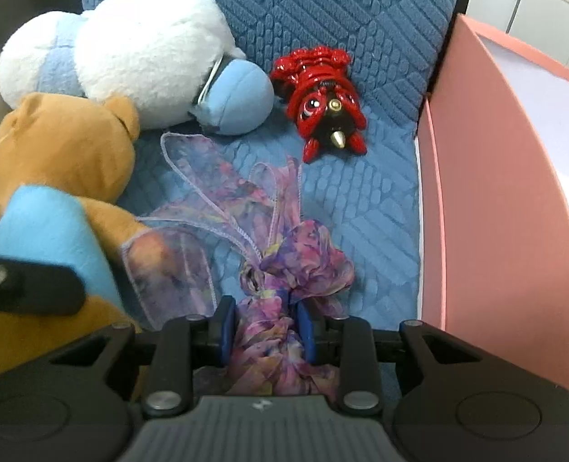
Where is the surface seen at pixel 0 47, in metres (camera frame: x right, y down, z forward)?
(-0.254, -0.171, 0.195)

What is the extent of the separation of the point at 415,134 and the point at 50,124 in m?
0.27

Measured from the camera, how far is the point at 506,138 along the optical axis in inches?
4.90

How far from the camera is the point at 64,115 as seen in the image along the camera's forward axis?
149mm

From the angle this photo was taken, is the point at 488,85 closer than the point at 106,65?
Yes

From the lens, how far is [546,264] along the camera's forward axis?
0.09 m

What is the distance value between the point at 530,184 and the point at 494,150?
0.127 ft

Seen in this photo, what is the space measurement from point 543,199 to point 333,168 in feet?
0.53

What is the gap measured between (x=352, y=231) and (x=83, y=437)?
189 mm

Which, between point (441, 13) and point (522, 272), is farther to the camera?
point (441, 13)

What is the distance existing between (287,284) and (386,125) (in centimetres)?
19.2

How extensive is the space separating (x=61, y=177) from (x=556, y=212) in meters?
0.21

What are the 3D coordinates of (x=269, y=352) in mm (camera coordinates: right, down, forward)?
(-5, 44, 120)

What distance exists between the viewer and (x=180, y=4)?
201 millimetres

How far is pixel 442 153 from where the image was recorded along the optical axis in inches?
8.16

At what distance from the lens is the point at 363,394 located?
0.06m

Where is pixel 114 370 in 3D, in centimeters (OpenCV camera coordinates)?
(-3.9, 3.2, 6.7)

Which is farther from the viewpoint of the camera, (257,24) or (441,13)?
(257,24)

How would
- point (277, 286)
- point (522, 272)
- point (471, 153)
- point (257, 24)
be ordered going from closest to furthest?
1. point (522, 272)
2. point (277, 286)
3. point (471, 153)
4. point (257, 24)

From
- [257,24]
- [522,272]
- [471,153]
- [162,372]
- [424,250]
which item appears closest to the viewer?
[162,372]

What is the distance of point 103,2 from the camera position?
207 mm

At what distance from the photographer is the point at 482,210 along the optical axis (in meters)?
0.14

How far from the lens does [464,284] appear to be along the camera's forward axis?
0.465 feet
